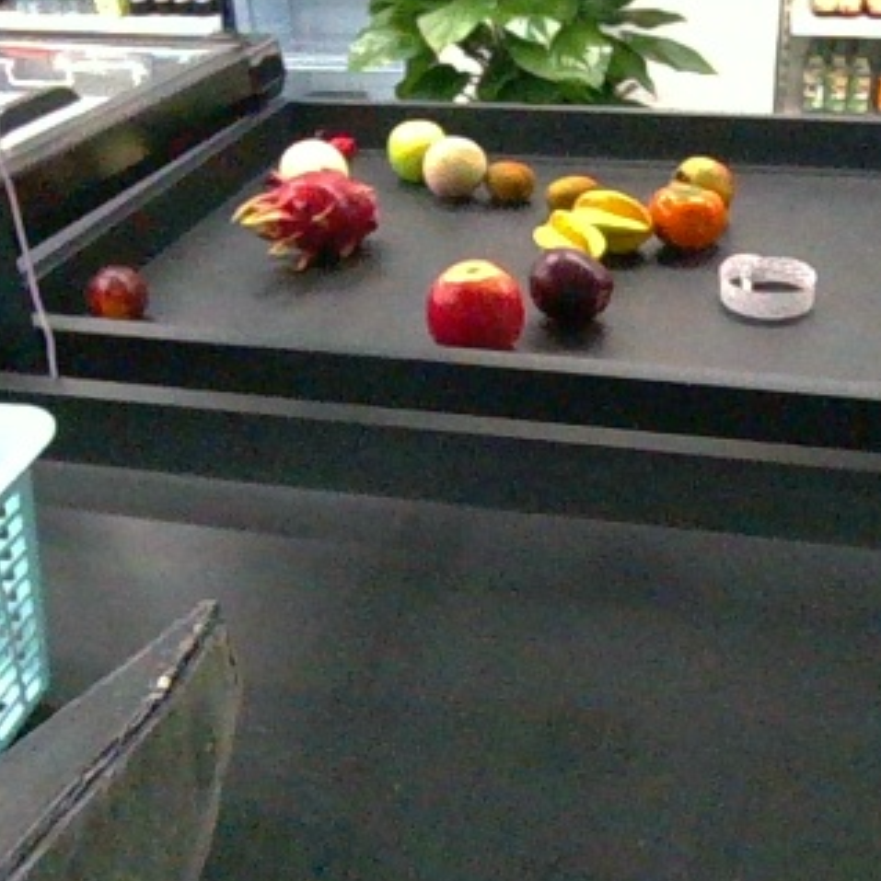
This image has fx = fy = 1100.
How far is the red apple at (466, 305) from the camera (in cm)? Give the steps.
Physical size ≈ 8.7 cm
Edges: (429, 305), (523, 305)
Apparent size = 523 - 429 = 94 px
Depth = focal length × physical size / apparent size = 1100 × 8.7 / 94 = 101.8 cm
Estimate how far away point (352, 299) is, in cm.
113.7
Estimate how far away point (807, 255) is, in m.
1.227
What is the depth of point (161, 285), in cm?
116.7
